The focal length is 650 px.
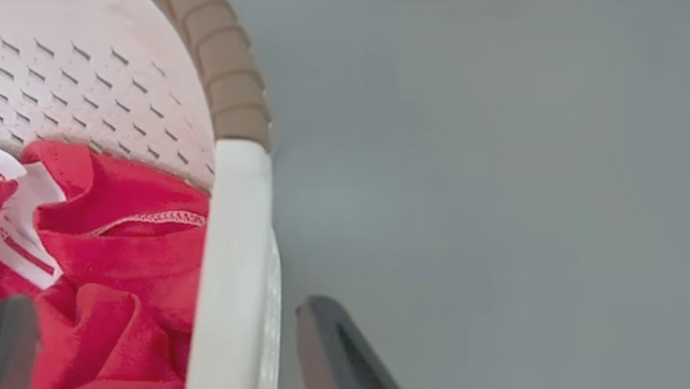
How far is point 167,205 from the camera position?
0.723 ft

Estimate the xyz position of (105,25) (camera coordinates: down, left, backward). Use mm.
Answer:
(-41, 57, -156)

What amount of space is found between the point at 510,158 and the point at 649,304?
59mm

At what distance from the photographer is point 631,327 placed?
0.217m

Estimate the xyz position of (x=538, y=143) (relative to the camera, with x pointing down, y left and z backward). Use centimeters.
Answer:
(-1.5, -5.9, -23.9)

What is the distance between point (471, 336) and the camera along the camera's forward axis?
222mm

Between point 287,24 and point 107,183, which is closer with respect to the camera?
point 107,183

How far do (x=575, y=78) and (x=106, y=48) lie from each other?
0.498ft

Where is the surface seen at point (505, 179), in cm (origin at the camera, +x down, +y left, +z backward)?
(-0.4, -4.9, -23.7)

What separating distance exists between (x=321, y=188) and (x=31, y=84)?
10.9cm

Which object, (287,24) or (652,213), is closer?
(652,213)

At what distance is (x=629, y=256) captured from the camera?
0.732 feet

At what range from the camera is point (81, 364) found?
179 mm

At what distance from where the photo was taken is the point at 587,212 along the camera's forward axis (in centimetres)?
22.9

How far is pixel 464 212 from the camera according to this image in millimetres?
236

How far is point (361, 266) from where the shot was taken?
0.236 m

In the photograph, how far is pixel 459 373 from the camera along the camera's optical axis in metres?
0.219

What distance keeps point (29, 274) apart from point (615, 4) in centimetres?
21.7

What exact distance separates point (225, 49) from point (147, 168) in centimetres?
13.3

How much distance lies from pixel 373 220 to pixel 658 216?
0.081 m
